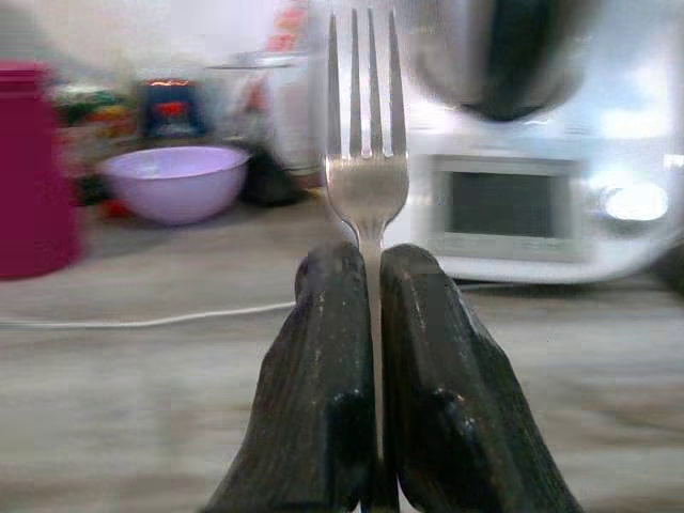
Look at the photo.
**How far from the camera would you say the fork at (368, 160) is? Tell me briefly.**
It's 0.118 m away.

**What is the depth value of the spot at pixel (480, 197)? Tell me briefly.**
Somewhere near 0.330 m.

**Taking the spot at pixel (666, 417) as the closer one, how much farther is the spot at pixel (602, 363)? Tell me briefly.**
0.038 m farther.

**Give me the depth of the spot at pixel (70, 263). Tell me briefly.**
It's 0.388 m away.

